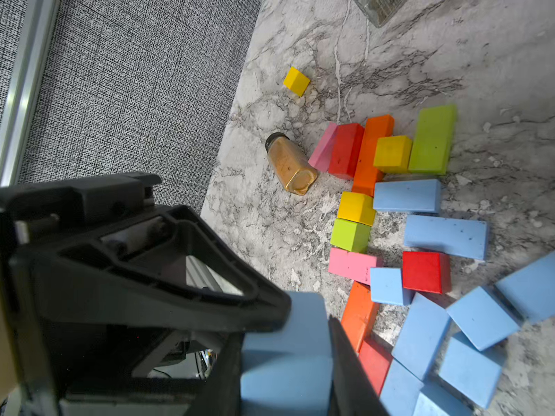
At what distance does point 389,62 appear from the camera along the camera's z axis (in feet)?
0.947

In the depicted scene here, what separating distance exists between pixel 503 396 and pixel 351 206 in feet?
0.591

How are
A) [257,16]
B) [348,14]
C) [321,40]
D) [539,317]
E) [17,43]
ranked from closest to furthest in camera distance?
[539,317] < [348,14] < [321,40] < [17,43] < [257,16]

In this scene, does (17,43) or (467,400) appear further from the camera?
(17,43)

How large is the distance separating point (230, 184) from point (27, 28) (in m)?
0.477

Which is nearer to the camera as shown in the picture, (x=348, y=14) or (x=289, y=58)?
(x=348, y=14)

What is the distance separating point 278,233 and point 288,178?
10.5 cm

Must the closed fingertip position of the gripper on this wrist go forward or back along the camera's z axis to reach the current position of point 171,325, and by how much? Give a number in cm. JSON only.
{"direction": "back", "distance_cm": 1.8}

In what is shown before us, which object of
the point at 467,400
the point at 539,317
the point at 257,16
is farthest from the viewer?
the point at 257,16

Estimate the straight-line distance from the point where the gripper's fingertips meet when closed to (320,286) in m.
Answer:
0.227

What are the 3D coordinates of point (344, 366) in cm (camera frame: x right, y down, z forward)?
(2.1, 4.5, 7.1)

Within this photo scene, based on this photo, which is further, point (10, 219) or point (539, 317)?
point (539, 317)

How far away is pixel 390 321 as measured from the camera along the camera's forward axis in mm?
236

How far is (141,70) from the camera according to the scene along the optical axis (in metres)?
0.595

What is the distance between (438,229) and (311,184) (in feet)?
0.617

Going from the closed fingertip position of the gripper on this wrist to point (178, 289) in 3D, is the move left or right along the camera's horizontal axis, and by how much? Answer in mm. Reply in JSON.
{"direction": "left", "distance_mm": 39}

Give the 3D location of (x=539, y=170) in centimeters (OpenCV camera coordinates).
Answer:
(20.0, -2.6, 16.9)

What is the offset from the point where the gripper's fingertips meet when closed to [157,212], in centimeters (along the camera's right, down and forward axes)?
(-6.4, -4.6, 2.2)

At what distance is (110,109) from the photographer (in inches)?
23.20

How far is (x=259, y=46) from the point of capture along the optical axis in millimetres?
601

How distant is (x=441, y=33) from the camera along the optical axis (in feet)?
0.797

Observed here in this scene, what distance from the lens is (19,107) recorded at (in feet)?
1.626

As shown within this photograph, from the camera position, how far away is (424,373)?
0.195m

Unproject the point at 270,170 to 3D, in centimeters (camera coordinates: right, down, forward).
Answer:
(-1.3, -7.0, 45.7)

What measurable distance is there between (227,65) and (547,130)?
2.349 feet

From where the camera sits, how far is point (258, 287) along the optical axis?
0.311 feet

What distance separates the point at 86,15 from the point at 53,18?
2.41 inches
